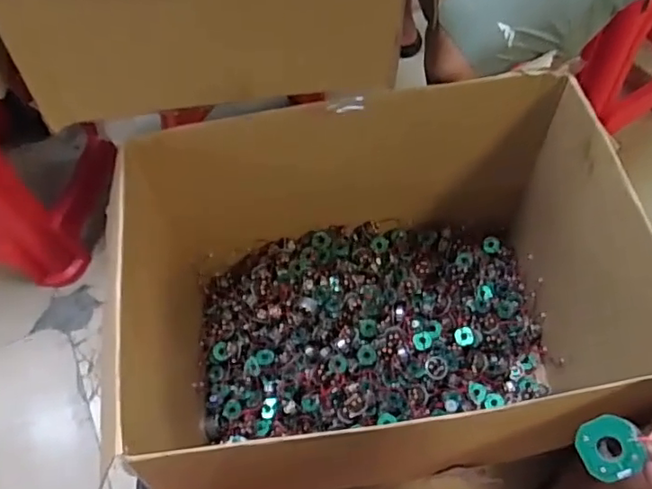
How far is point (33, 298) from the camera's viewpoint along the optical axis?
1.18 m

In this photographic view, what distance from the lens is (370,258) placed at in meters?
1.07

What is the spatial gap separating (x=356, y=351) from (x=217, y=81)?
0.50m

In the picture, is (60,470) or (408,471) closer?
(408,471)

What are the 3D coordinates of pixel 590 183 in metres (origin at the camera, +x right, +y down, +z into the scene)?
(0.365, -0.083, 0.796)

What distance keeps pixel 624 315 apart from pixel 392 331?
0.38 metres

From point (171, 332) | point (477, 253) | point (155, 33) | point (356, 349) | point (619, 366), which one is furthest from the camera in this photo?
point (477, 253)

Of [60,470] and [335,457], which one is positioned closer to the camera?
[335,457]

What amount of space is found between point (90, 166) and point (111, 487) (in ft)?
2.02

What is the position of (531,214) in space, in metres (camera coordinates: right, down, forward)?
(0.356, -0.051, 1.000)

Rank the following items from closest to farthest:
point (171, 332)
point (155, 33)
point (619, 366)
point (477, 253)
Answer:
point (155, 33)
point (619, 366)
point (171, 332)
point (477, 253)

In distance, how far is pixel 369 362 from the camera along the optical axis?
990 mm

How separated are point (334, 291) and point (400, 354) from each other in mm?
160

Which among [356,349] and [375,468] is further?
[356,349]

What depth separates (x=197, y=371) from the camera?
989mm

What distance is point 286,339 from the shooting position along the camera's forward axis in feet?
3.33

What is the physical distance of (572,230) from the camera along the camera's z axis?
0.88 m

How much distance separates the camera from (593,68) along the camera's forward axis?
3.645 feet

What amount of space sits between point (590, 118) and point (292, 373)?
610mm

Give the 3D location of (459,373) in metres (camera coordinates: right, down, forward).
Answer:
(0.234, 0.227, 1.003)

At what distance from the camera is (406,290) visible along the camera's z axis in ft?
3.42

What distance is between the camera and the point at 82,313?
46.82 inches

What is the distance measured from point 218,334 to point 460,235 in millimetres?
492
